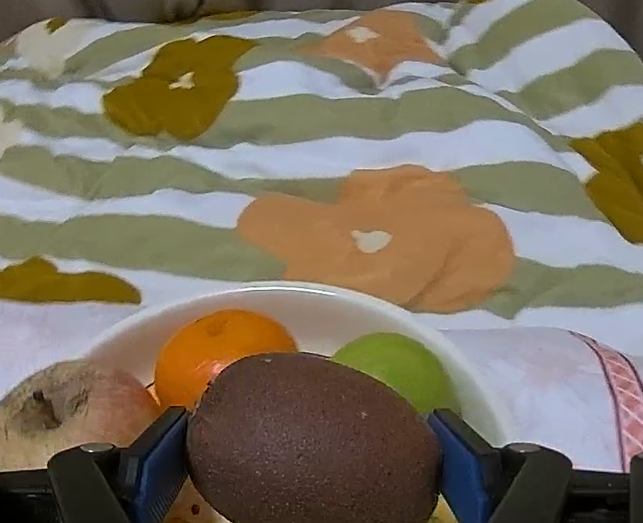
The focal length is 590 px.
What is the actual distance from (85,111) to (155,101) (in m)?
0.122

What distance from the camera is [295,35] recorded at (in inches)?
40.00

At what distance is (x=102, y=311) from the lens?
1.069 feet

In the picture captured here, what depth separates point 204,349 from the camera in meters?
0.214

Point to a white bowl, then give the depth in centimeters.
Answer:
[445,346], 21.9 centimeters

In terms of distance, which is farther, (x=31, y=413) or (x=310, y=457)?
(x=31, y=413)

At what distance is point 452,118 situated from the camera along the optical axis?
2.231 feet

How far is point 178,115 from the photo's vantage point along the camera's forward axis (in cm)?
81.2

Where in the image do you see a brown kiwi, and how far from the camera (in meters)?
(313,450), 0.112 meters

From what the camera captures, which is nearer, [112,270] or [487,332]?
[487,332]

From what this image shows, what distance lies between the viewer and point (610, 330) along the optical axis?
0.458m

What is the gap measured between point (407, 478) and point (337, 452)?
0.051 feet

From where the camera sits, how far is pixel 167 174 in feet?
2.330

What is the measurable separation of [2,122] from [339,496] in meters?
0.961

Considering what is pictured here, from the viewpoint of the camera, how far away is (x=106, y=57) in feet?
3.299

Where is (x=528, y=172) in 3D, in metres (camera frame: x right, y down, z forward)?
(0.222, -0.096, 0.609)

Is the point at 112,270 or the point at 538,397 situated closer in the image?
the point at 538,397

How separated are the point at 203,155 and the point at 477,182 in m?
0.343

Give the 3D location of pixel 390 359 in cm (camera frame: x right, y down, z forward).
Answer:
(2.3, 3.2, 19.6)
